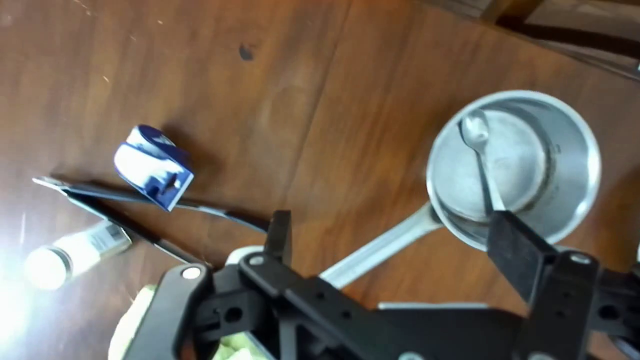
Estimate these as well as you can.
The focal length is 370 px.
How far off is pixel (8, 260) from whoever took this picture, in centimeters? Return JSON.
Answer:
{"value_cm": 50.7}
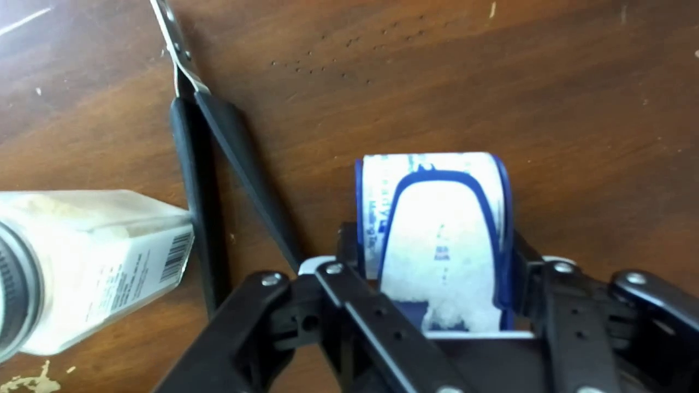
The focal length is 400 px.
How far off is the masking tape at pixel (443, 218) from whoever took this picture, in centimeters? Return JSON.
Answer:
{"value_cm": 13.7}
